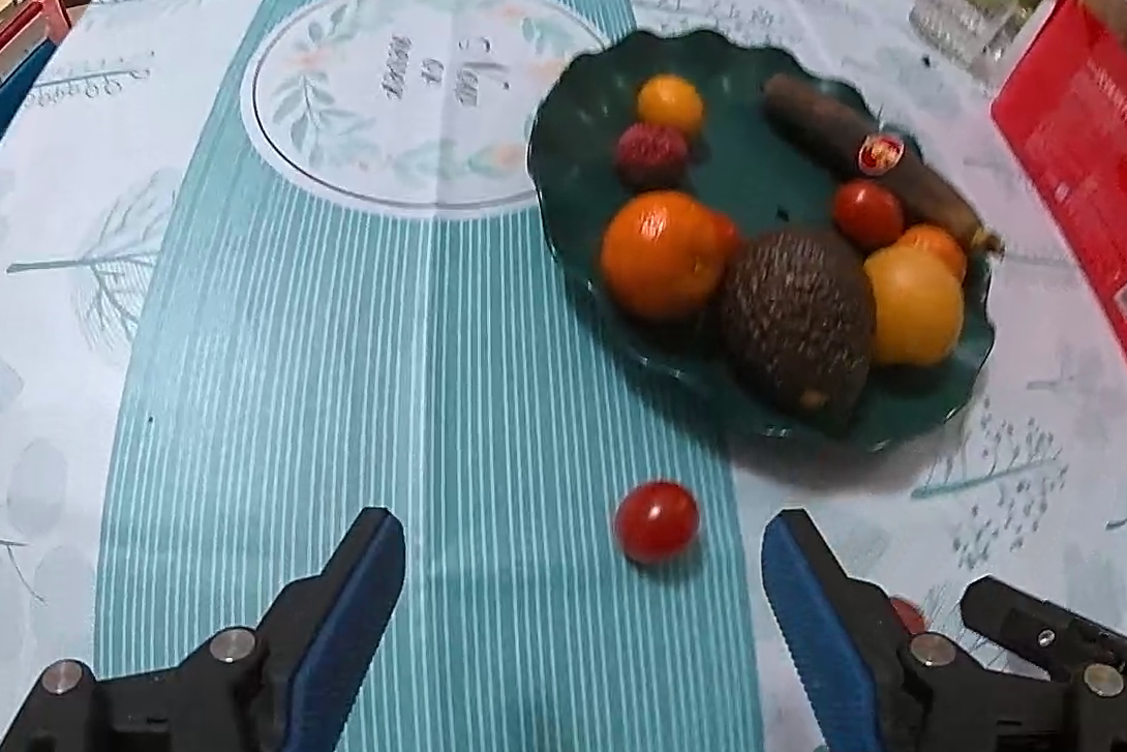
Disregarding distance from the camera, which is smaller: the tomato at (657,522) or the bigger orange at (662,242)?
The tomato.
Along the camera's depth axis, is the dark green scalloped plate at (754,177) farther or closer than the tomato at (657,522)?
Farther.
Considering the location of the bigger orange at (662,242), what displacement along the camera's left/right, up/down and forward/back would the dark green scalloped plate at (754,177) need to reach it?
Left 6.0 centimeters, down 5.2 centimeters, back 9.2 centimeters.
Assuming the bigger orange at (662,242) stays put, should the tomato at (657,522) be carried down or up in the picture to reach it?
Up.
